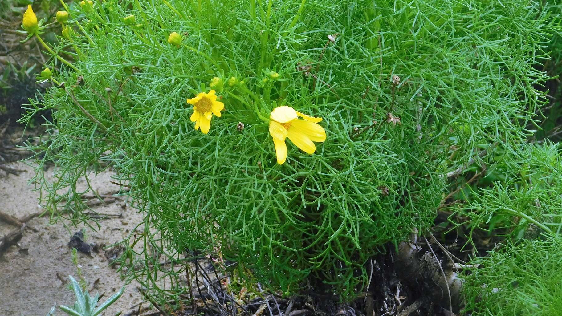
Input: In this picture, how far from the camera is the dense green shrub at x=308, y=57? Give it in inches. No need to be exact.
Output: It's 30 in away.
